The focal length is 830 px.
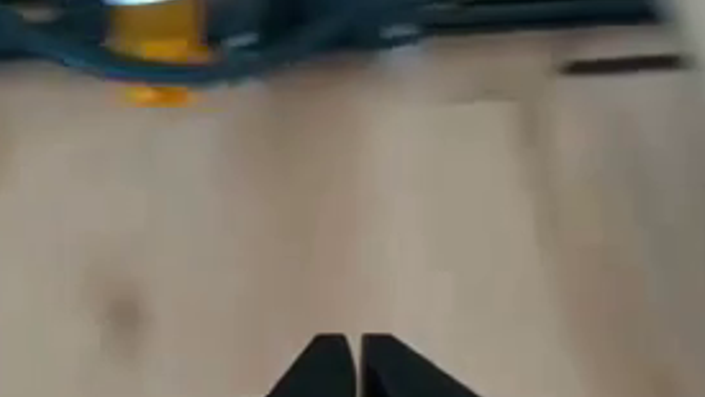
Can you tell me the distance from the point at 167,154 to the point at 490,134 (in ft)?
0.692

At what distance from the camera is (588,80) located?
22.99 inches

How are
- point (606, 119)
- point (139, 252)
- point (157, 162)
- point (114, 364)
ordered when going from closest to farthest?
point (114, 364) → point (139, 252) → point (157, 162) → point (606, 119)

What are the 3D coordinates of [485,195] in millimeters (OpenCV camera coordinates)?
(81, -1, 530)

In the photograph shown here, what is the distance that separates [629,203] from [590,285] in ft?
0.215

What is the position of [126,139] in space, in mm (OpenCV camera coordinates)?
(-150, -39, 537)

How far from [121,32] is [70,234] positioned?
194mm

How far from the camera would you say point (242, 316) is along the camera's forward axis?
476 millimetres

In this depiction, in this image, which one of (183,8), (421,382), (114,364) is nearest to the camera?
(421,382)

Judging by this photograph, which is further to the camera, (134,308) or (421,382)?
(134,308)

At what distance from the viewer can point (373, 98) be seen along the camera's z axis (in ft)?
1.857

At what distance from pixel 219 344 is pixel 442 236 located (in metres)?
0.150

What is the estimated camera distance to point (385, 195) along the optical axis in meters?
0.526

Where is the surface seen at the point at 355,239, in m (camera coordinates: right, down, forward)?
(0.000, 0.025, 0.508)

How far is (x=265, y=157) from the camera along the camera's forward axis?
536 mm

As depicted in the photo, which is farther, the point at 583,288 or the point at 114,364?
the point at 583,288

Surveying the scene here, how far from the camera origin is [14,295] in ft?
1.552

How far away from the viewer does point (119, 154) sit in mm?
530

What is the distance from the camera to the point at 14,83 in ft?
1.822

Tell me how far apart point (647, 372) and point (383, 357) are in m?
0.417

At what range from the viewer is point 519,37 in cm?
60.1

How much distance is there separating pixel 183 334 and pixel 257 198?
0.101m
